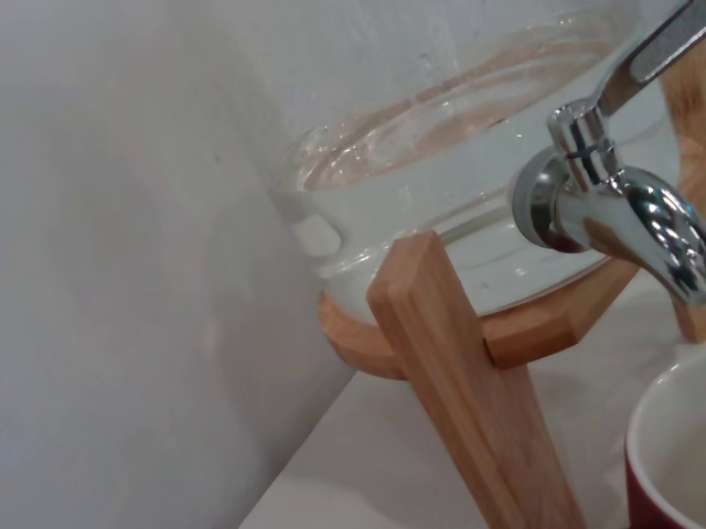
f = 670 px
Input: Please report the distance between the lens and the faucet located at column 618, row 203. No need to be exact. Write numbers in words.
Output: Seventeen centimetres
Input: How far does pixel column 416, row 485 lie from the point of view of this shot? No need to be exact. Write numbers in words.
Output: Thirty-two centimetres
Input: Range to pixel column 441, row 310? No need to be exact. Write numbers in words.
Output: Nineteen centimetres
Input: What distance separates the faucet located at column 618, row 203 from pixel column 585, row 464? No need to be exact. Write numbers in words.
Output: Fifteen centimetres
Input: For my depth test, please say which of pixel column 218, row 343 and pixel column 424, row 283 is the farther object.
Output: Pixel column 218, row 343
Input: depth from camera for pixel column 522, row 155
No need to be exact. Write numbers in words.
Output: Twenty centimetres
